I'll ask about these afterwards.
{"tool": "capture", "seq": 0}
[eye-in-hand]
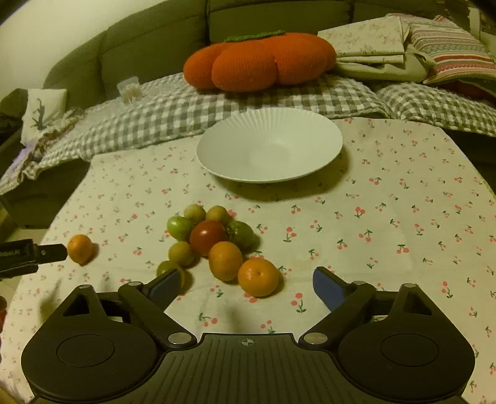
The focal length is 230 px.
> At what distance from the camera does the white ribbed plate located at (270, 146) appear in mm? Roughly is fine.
367
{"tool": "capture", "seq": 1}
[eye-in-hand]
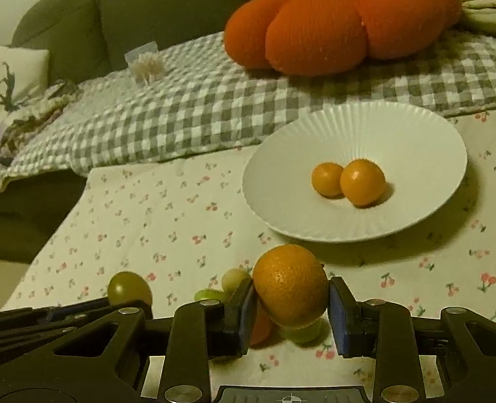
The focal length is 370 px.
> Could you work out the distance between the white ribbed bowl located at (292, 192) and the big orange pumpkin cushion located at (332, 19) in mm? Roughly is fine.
218
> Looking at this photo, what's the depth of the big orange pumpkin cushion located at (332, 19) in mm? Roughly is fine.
393
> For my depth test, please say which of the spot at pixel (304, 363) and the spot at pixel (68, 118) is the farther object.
spot at pixel (68, 118)
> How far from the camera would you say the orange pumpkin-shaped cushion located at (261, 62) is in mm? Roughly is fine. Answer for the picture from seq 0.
364
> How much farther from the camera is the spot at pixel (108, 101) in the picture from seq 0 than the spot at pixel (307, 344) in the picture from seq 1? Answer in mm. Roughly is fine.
593
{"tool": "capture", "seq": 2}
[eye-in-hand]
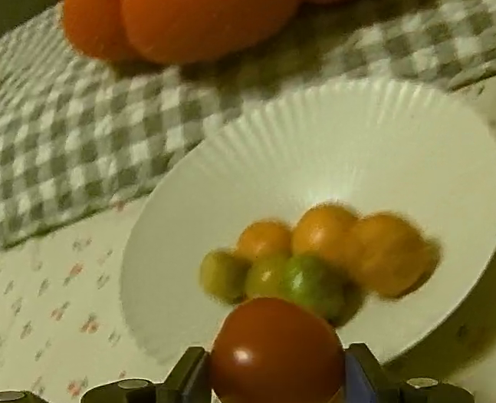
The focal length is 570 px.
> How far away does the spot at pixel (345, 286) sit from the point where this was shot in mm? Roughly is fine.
265
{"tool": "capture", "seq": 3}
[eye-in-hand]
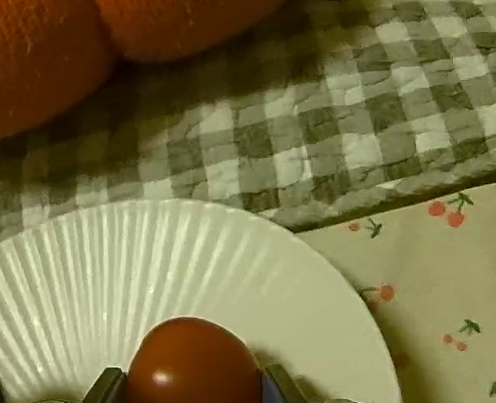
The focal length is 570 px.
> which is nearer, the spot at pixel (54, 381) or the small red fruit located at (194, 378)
small red fruit located at (194, 378)
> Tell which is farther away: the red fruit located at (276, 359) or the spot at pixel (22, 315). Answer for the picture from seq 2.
spot at pixel (22, 315)
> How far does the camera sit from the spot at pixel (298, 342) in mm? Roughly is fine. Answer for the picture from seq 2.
129
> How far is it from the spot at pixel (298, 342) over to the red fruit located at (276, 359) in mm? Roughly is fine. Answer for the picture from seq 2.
7
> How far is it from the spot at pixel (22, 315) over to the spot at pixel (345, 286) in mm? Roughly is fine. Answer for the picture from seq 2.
267
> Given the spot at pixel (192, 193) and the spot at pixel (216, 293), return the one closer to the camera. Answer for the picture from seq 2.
spot at pixel (216, 293)
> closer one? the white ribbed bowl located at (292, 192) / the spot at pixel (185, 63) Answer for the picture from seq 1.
white ribbed bowl located at (292, 192)
